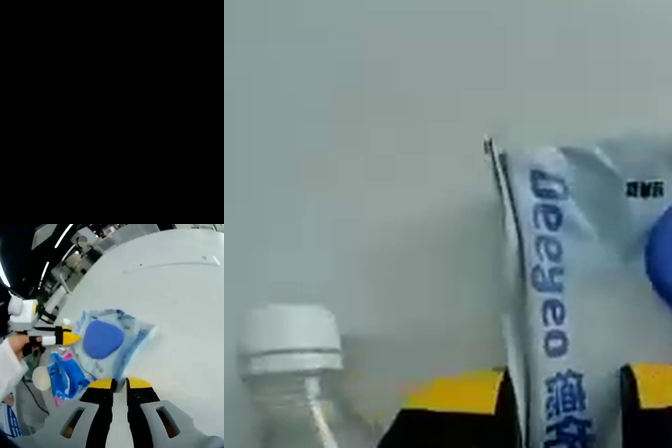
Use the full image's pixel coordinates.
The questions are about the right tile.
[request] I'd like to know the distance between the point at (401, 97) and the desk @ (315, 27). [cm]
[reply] 7.6 cm.
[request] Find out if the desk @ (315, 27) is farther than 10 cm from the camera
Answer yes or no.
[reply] Yes.
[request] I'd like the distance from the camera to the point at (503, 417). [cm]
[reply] 9.8 cm.
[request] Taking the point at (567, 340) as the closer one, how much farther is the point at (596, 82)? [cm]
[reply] 4.3 cm.
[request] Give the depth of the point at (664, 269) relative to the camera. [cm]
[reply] 11.9 cm.
